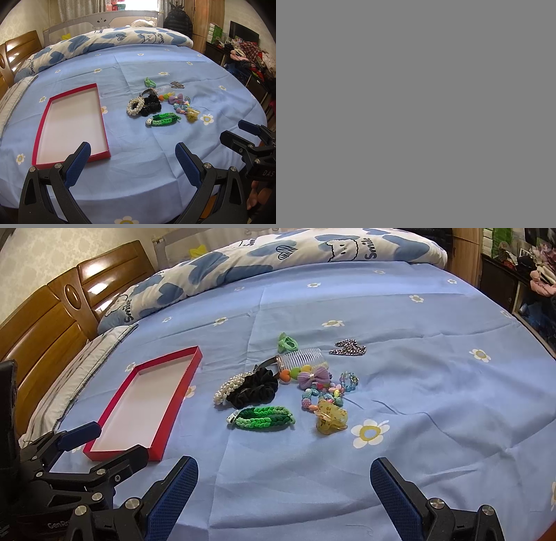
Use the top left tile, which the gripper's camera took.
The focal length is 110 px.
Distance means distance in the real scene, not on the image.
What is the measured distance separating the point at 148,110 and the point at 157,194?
0.21 meters

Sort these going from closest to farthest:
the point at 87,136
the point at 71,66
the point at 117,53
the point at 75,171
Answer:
the point at 75,171, the point at 87,136, the point at 71,66, the point at 117,53

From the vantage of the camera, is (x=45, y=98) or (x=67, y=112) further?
(x=45, y=98)

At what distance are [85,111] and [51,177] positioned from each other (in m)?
0.28

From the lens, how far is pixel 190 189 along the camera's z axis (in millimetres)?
147

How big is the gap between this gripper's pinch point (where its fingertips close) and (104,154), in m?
0.10

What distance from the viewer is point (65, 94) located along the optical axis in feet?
1.18

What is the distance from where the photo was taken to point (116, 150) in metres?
0.22

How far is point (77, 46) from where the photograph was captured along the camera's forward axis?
687mm

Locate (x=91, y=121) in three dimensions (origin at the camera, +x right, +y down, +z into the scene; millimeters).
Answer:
(-118, 21, 282)

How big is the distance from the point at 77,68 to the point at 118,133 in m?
0.53

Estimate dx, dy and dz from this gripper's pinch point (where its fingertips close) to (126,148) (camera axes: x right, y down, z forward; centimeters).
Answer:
(-1.5, 4.2, 9.4)

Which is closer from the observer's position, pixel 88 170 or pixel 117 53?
pixel 88 170

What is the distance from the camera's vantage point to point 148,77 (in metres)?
0.43

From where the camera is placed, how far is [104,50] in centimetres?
75.3

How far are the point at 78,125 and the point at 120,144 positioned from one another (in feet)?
0.45

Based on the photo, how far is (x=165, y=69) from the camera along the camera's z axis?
509mm

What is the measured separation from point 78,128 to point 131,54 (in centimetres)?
62.8

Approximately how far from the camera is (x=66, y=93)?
0.36 metres

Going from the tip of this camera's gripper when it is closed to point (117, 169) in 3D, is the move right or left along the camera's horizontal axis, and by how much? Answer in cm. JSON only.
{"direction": "left", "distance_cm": 3.1}

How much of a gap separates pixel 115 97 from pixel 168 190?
1.012 feet

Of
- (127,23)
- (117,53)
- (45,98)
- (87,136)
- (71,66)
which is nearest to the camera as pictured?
(87,136)

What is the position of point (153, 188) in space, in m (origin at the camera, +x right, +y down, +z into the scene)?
(0.037, 0.134, 0.155)

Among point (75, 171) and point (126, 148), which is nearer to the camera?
point (75, 171)

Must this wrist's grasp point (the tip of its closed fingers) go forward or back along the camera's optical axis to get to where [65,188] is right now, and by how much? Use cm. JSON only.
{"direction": "back", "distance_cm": 8.8}

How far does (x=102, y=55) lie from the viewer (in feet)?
2.24

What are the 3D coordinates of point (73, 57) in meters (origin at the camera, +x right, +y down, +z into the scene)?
(-0.513, -0.487, 0.726)
